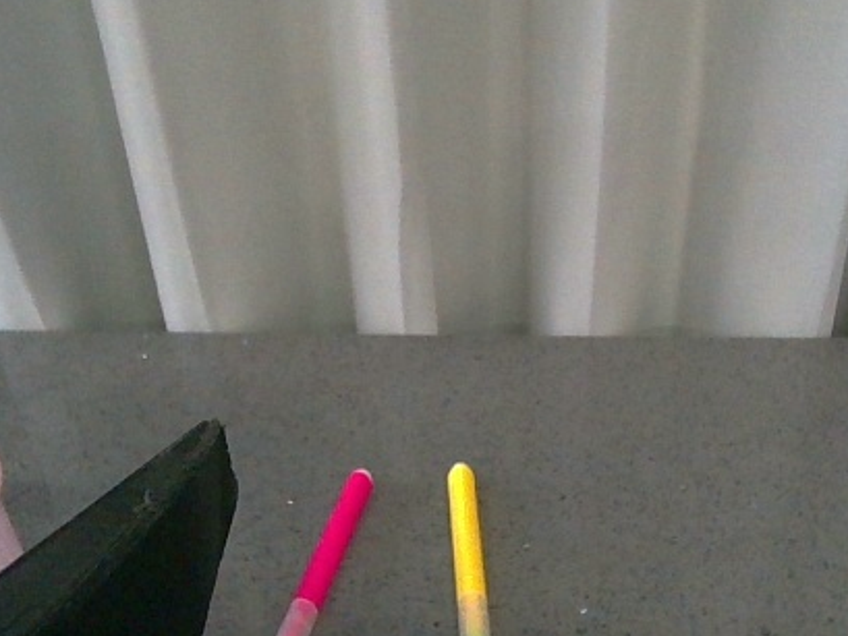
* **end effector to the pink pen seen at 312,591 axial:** 0.205 m
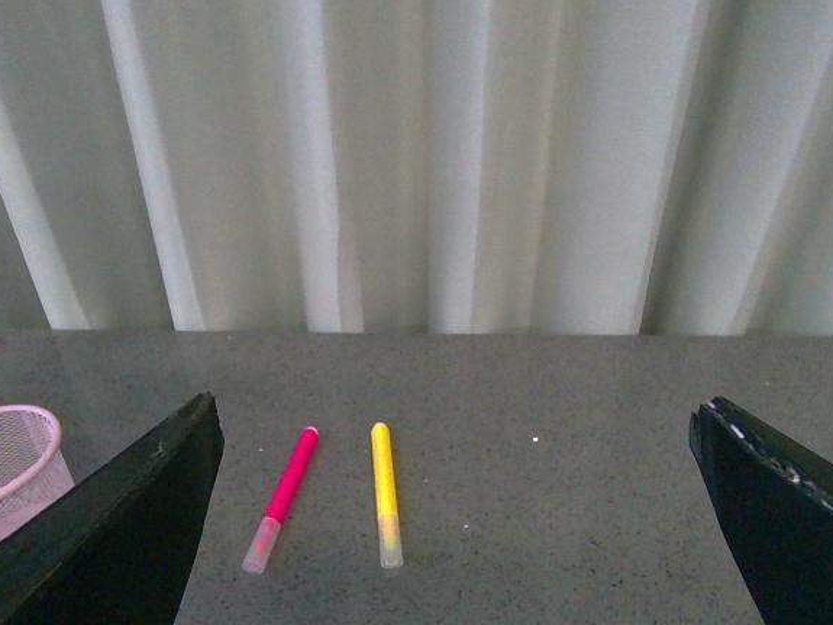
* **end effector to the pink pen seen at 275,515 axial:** 0.204 m
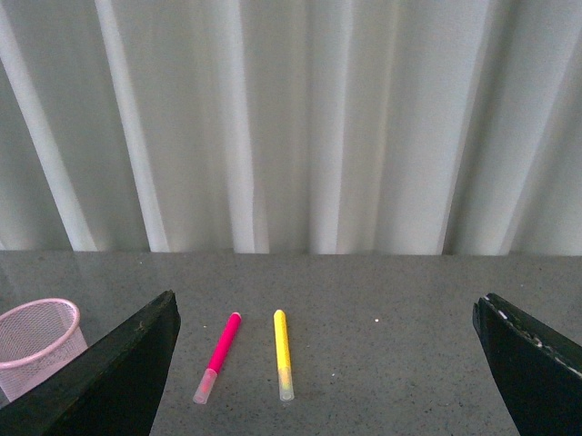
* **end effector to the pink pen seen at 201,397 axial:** 0.168 m
